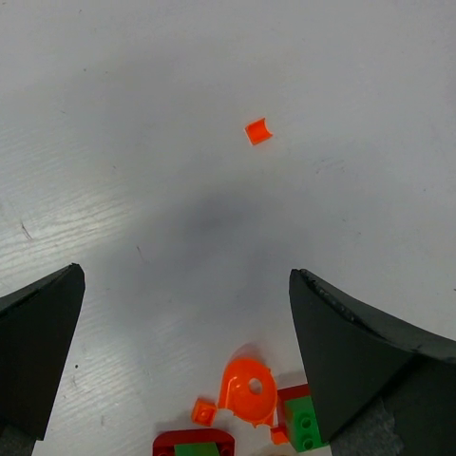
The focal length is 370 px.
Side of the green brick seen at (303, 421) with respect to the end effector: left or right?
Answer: Right
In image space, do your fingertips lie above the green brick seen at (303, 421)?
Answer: Yes
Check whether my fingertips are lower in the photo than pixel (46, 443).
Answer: No
